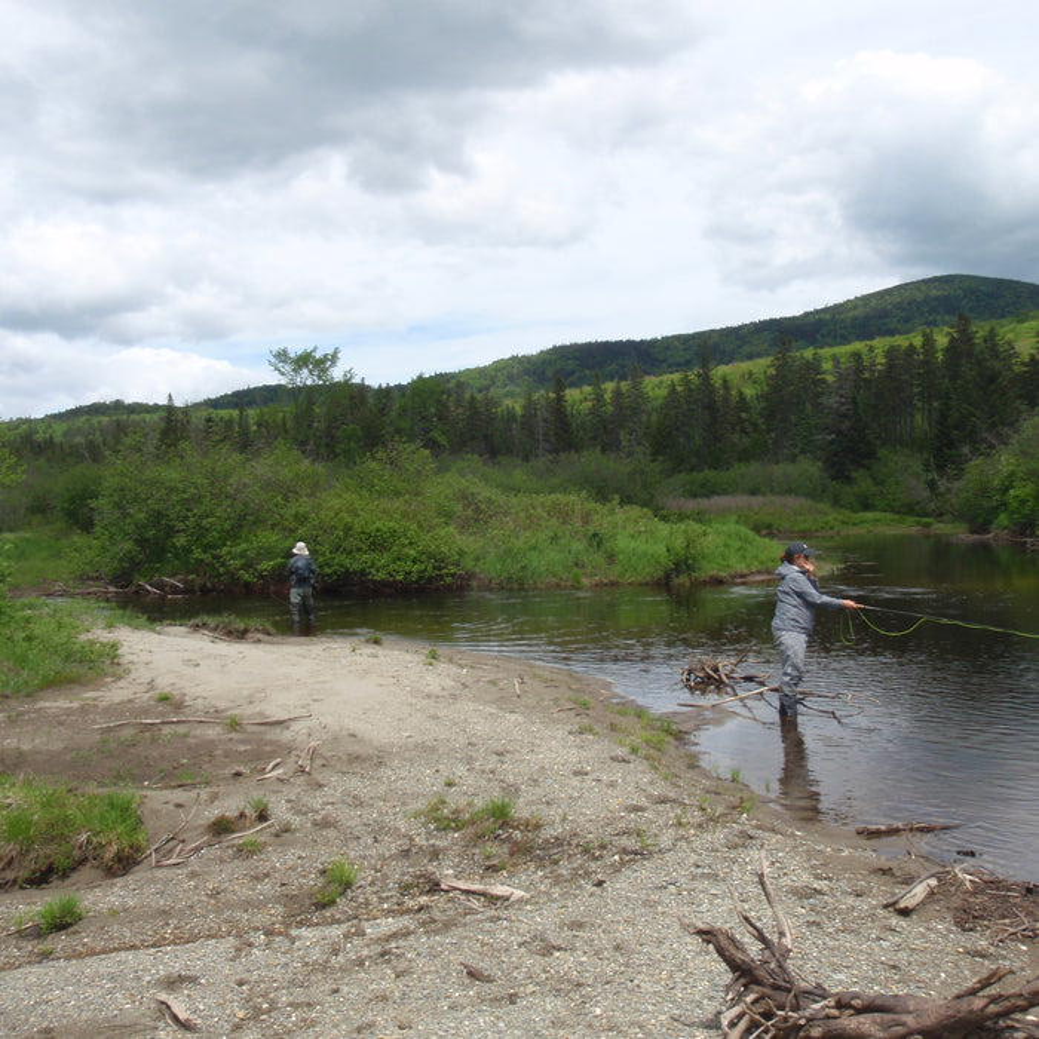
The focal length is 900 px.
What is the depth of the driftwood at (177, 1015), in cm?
550.4
